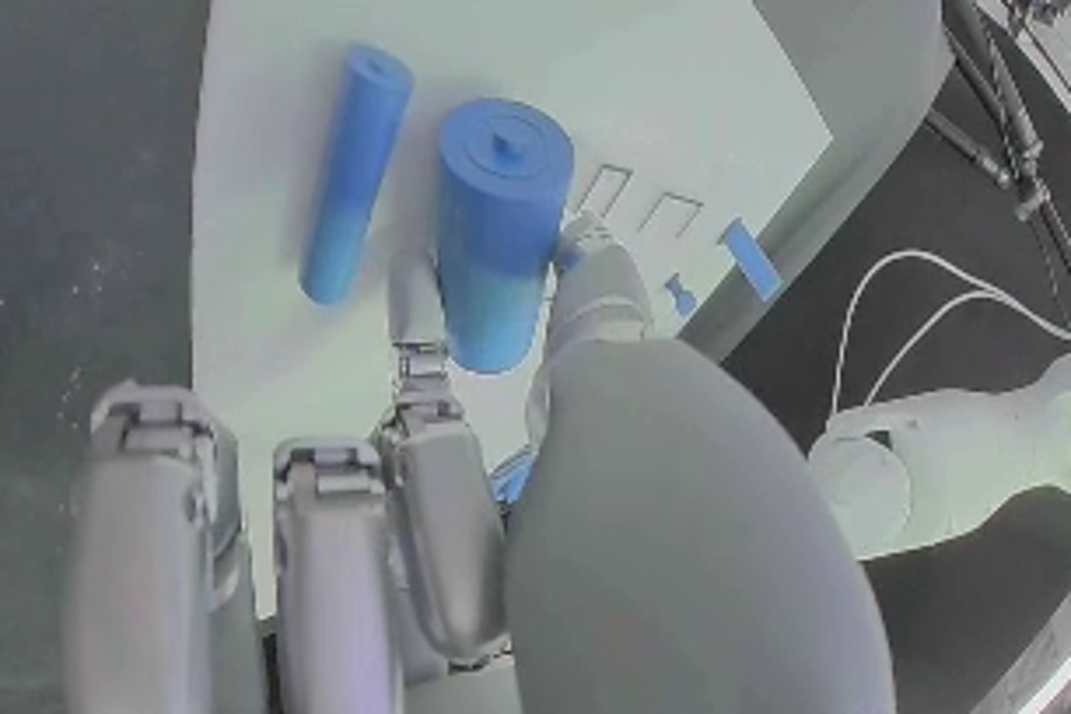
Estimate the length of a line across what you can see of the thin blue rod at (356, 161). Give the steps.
Real size ~ 5.0 cm
Opposite edges: (321, 303), (384, 52)
Size in pixels = sqrt((384 - 321)**2 + (303 - 52)**2) = 259 px
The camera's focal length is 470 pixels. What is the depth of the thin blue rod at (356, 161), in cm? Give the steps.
Distance = focal length * real size / size in pixels = 470 * 5.0 / 259 = 9.1 cm
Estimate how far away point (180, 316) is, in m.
0.11
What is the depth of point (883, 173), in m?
0.56
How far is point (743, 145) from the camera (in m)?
0.22
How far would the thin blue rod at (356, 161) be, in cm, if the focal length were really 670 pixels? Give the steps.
Distance = focal length * real size / size in pixels = 670 * 5.0 / 259 = 12.9 cm
